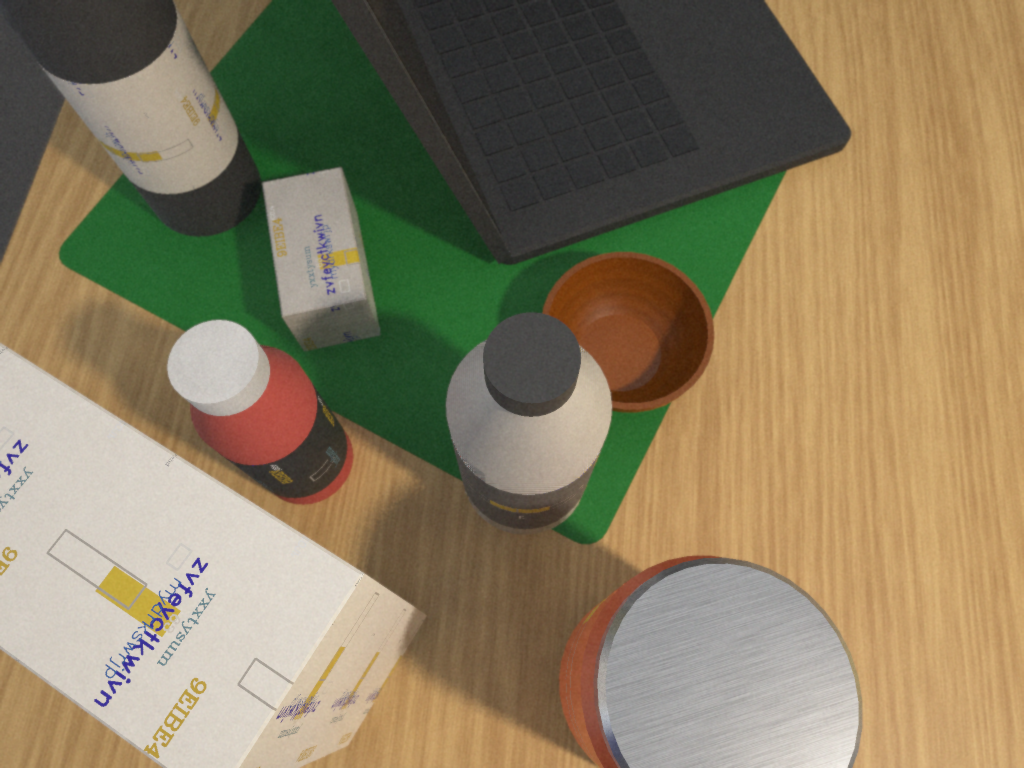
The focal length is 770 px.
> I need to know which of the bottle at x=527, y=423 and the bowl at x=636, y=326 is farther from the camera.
The bowl
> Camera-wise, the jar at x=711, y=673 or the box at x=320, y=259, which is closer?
The jar
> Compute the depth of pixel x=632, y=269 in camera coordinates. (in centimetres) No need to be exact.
~38 cm
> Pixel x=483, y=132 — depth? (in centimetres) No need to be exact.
~42 cm
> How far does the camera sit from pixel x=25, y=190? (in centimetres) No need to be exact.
~136 cm
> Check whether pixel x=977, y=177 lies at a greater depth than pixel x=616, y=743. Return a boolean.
True
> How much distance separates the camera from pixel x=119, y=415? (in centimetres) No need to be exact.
~38 cm
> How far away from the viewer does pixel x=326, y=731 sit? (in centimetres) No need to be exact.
~26 cm
